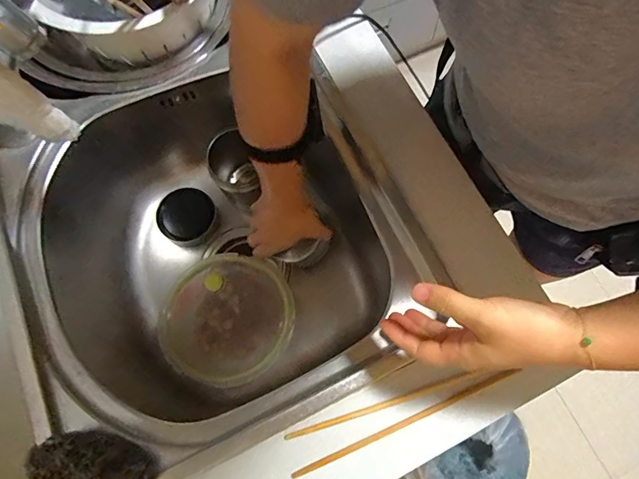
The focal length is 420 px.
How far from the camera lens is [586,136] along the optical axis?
27.6 centimetres

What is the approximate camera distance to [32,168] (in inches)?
20.07

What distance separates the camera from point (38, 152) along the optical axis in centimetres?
51.4

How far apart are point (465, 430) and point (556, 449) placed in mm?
933

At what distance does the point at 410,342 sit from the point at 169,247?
46.4 cm

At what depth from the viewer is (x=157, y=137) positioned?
0.634m

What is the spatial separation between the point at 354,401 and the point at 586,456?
1053 millimetres

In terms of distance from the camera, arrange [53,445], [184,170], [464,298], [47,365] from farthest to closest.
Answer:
[184,170] → [47,365] → [53,445] → [464,298]

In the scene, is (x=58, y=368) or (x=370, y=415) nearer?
(x=370, y=415)

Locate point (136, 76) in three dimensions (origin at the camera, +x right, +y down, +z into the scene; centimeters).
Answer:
(-23.1, -20.9, 55.4)

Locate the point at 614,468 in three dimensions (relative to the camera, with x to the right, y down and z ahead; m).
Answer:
(0.791, 0.613, 1.051)

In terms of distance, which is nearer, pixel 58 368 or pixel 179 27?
pixel 58 368

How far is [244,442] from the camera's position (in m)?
0.396

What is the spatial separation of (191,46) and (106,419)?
0.453 m

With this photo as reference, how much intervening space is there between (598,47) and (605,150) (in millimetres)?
95

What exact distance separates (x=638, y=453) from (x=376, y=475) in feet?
3.645

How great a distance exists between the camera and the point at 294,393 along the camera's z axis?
1.369 ft

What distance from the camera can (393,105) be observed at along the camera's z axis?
20.87 inches

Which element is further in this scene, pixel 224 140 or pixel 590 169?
pixel 224 140

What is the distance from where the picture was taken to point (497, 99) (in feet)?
1.018

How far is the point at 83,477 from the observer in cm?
35.4

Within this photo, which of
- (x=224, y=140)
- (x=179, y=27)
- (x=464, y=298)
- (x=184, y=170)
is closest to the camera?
(x=464, y=298)

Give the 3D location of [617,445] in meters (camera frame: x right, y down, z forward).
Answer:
(0.807, 0.557, 1.061)
